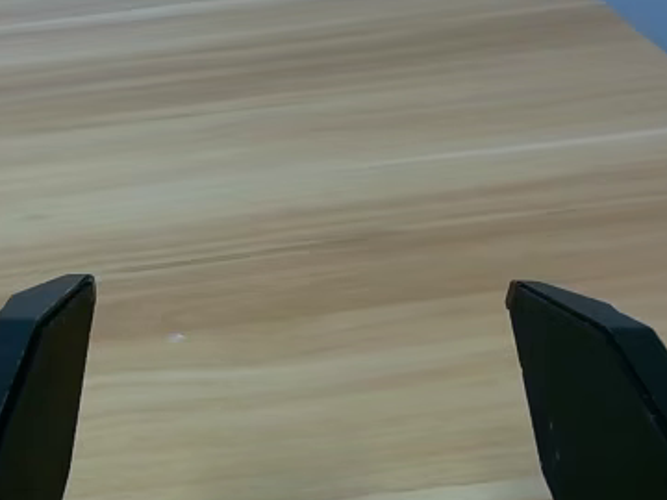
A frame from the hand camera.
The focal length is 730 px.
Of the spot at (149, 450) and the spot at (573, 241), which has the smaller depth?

The spot at (149, 450) is nearer the lens.

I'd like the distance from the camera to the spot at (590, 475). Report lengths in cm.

Around 10.5 cm.

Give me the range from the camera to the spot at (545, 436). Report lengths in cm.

Roughly 11.9 cm.

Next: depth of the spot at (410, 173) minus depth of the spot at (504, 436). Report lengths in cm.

It's 8.4 cm deeper.

